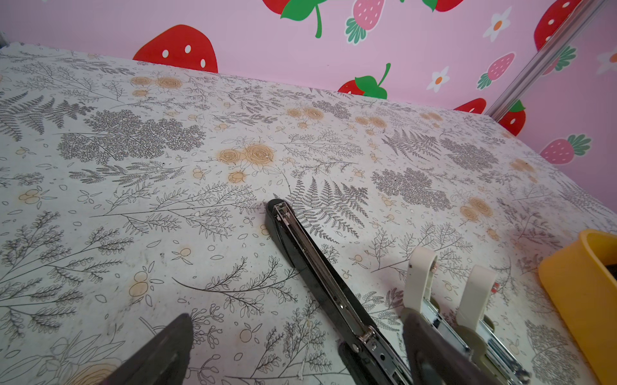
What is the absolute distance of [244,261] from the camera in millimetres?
210

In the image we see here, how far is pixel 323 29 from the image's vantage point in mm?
455

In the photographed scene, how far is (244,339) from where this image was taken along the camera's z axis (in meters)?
0.171

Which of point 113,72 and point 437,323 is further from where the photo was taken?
point 113,72

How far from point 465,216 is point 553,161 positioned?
52.5cm

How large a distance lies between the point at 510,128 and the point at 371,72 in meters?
0.515

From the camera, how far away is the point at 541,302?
0.858 feet

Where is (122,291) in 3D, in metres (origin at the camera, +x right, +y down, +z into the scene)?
(-0.142, 0.068, 0.173)

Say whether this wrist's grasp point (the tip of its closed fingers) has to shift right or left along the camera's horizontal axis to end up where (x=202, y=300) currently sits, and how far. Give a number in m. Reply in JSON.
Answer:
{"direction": "left", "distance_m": 0.081}

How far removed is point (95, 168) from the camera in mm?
238

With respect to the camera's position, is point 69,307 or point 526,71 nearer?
point 69,307

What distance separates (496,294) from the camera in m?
0.254

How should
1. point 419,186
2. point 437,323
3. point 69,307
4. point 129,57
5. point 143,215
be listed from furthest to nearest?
point 129,57 → point 419,186 → point 143,215 → point 437,323 → point 69,307

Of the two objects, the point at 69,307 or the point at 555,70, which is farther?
the point at 555,70

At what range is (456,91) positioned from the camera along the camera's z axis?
2.068 ft

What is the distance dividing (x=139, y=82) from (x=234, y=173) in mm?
249

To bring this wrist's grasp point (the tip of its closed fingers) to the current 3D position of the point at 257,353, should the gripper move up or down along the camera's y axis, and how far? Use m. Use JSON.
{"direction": "down", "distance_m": 0.059}

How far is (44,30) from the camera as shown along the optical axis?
0.369m

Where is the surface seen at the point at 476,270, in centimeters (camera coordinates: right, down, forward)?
(15.1, 5.5, 18.3)

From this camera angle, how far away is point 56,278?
16.8 centimetres

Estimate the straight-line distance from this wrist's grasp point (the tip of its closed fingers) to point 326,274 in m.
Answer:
0.101

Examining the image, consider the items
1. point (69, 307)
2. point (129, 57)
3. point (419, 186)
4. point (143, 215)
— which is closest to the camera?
point (69, 307)

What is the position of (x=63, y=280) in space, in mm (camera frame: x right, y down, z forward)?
(-185, 58, 168)

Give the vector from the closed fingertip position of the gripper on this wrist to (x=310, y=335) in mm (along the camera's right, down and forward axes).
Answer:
(10, 55, 89)

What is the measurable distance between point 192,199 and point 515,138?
82.3 centimetres

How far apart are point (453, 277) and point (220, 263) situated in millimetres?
265

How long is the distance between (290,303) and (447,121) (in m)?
0.609
